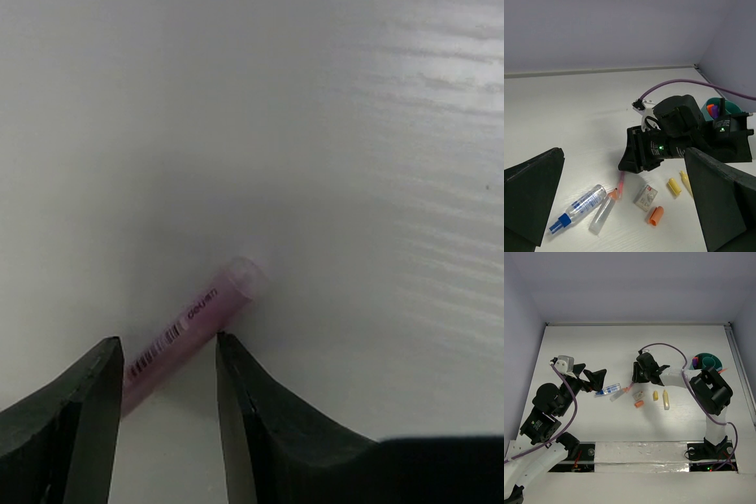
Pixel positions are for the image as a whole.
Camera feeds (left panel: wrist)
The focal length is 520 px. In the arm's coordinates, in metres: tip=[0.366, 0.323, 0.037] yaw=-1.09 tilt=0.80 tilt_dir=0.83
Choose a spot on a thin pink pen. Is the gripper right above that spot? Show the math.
Thin pink pen: at (190, 325)
Going straight down, the gripper lands at: (172, 343)
Offset right in the picture ≈ 0.005 m
Offset up in the picture ≈ 0.006 m
Picture right, in the arm's axes = (cos(yaw), sin(yaw)) = (cos(-1.09), sin(-1.09)) = (0.462, -0.887)
Picture up, in the arm's axes = (-sin(yaw), cos(yaw)) = (0.887, 0.462)
Move = offset right × picture right + offset up × picture up = 0.005 × (0.462, -0.887) + 0.006 × (0.887, 0.462) = (0.008, -0.002) m
Target = tip + move = (0.366, 0.323) + (0.008, -0.002) = (0.374, 0.321) m
Distance to move = √(0.008² + (-0.002)²) = 0.008 m
Lined up (within 0.02 m)? 0.008 < 0.02, so yes
